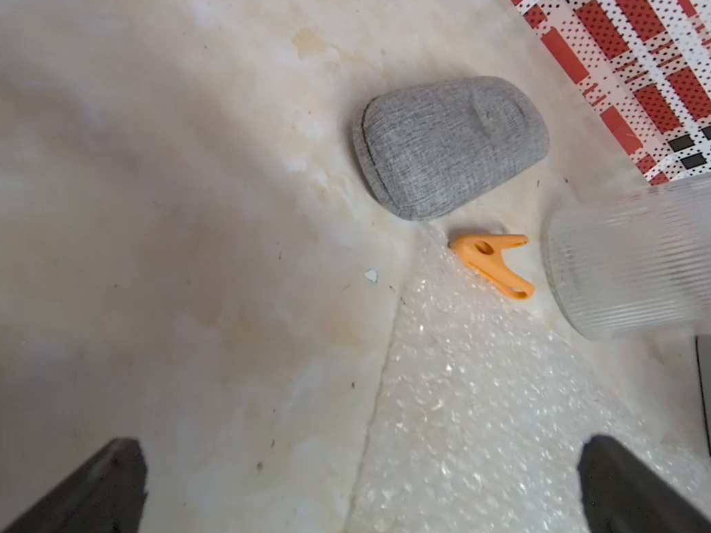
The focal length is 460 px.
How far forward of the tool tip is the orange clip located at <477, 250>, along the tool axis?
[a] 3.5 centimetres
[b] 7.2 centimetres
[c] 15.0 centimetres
c
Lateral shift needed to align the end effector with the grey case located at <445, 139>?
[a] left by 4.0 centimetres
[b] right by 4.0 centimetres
b
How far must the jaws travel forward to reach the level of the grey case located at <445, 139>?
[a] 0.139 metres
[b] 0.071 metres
a
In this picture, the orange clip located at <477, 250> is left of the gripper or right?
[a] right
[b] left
a
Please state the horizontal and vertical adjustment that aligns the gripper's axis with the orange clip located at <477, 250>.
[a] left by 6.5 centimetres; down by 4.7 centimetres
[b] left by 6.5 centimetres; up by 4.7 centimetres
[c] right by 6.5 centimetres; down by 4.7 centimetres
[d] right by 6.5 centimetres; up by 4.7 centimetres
c
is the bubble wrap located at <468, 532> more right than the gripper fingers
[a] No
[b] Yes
b
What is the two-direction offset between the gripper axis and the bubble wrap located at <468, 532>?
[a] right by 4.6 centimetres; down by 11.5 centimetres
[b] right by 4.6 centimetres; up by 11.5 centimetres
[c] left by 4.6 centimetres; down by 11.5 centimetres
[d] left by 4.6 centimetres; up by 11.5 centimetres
a
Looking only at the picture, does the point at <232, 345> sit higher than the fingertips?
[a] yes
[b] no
a
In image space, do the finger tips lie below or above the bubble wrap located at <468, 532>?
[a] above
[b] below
a
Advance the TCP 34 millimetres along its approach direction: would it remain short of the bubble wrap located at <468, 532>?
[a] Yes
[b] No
a
